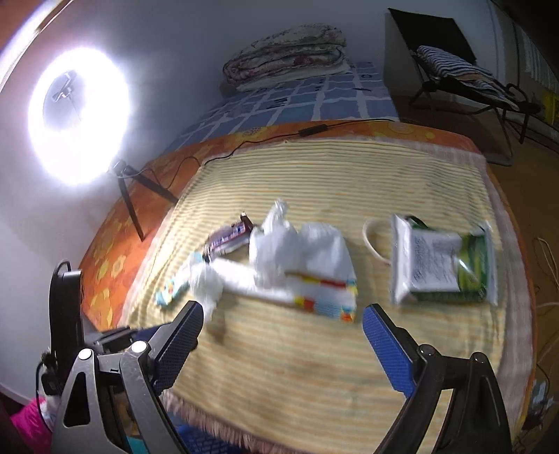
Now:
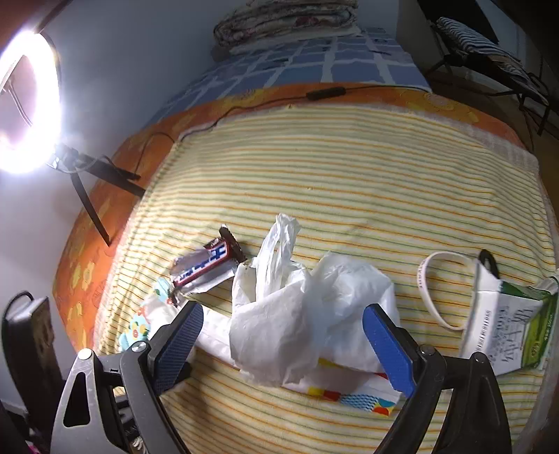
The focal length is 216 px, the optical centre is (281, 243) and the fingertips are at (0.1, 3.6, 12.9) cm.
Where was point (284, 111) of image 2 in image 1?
[282, 145]
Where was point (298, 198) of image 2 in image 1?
[289, 198]
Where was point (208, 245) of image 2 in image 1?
[232, 225]
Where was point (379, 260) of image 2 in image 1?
[337, 226]
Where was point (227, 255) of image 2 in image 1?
[245, 230]
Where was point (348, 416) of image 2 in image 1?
[324, 325]
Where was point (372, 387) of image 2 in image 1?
[337, 297]
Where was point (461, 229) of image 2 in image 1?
[397, 208]
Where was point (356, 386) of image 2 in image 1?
[326, 296]
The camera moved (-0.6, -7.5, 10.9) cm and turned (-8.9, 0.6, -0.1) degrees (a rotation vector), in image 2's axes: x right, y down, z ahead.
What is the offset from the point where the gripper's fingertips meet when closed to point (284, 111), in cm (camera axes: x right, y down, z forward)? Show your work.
Match in image 1: (282, 145)
Lens distortion: too large to triangulate
Estimated depth ≈ 26.4 cm
Right of the camera ≈ 0.5 cm
Down from the camera ≈ -18.6 cm
From the fingertips = (right, down, depth) - fingertips = (0.5, -18.6, 26.4) - (0.1, 3.6, 12.9) = (0.4, -22.2, 13.5) cm
Between the fingers? no
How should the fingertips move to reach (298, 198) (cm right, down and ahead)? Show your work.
Match in image 1: (289, 198)
Lens distortion: small
Without the rotation = (289, 198) rotated by (8.9, -0.6, 0.1) degrees = (287, 162)
Parallax in y = 162 - 198 = -36 px
Pixels from centre = 162 - 243 = -81 px
Depth = (focal length · move down - pixels from centre · move ahead) / parallax = (216 · (-7.5) - (-81) · 10.9) / (-36) = (-1620 - (-882.9)) / (-36) = -737.1 / (-36) = 20.5 cm
Right of the camera = (x - centre x) · depth / focal length = (298 - 281) · 20.5 / 216 = 1.6 cm
Down from the camera = (y - centre y) · depth / focal length = (198 - 243) · 20.5 / 216 = -4.3 cm
From the fingertips = (right, down, depth) - fingertips = (1.6, -4.3, 20.5) - (0.1, 3.6, 12.9) = (1.5, -7.9, 7.6) cm
Between the fingers? no
